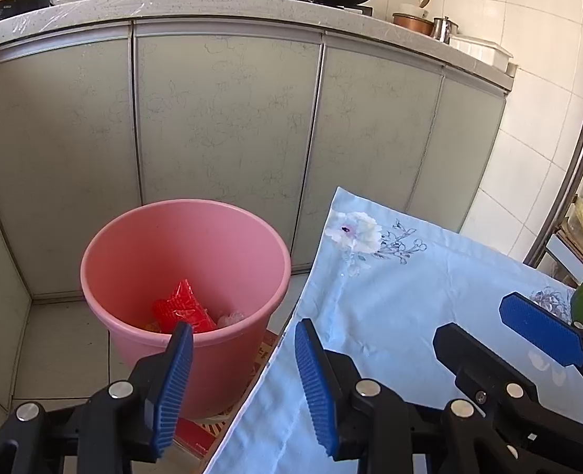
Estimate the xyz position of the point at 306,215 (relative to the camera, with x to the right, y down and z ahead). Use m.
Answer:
(0.043, -0.059, 0.889)

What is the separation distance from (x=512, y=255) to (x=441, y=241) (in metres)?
0.85

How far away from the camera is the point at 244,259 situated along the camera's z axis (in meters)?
0.41

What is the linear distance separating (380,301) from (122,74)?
0.59 metres

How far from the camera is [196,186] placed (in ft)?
2.33

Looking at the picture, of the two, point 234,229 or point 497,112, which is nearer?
point 234,229

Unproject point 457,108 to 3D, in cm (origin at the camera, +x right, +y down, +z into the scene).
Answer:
(52.8, -39.6, 85.8)

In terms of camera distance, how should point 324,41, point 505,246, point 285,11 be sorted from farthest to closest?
point 505,246, point 324,41, point 285,11

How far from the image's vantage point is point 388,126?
2.659 feet

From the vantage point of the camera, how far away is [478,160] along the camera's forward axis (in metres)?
1.04

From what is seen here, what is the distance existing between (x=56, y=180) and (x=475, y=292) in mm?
793

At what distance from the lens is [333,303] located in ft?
1.05

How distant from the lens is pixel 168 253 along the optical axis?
0.42 metres

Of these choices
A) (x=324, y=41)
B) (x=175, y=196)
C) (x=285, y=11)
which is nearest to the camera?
(x=285, y=11)

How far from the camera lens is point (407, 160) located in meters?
0.91

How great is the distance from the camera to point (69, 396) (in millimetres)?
565

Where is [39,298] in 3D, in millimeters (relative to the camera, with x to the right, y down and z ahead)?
(-709, 172, 700)

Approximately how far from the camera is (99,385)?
617mm

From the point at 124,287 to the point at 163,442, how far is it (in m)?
0.36

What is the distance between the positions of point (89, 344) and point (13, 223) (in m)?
0.37

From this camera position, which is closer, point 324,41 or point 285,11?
point 285,11

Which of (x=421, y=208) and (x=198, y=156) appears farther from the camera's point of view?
(x=421, y=208)

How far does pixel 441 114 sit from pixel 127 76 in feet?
2.76
